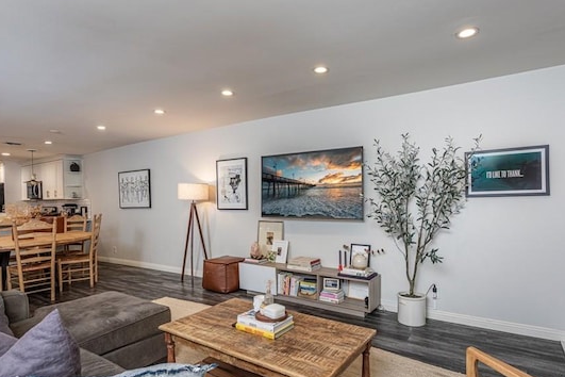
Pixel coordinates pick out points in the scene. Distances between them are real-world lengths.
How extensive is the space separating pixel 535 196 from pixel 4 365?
3.63 metres

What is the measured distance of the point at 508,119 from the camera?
2.85 m

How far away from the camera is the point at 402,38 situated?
221cm

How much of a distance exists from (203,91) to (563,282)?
376cm

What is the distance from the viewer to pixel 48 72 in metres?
2.79

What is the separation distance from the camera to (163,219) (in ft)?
19.2

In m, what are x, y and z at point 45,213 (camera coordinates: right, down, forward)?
(-5.61, 0.60, 7.79)

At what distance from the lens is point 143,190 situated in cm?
612

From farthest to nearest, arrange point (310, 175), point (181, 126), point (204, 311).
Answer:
point (181, 126)
point (310, 175)
point (204, 311)

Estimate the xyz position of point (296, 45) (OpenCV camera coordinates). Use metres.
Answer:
(0.10, -1.04, 2.31)

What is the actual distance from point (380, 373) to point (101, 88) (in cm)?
350

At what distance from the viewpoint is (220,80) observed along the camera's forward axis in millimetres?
3005

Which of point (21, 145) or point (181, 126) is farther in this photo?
point (21, 145)

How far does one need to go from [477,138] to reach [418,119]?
599mm

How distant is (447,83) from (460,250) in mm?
1658

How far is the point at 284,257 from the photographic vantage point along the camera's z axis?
4.22 metres

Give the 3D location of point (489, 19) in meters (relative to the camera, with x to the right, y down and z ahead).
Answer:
(1.31, -1.06, 1.95)

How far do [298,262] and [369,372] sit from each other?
1.84m

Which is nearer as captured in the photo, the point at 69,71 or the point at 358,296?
the point at 69,71

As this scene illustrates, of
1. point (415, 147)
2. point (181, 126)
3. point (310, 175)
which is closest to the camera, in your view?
point (415, 147)

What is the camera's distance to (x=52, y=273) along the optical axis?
4.24m

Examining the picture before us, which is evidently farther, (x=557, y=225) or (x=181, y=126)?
(x=181, y=126)

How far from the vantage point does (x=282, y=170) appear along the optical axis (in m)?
4.21
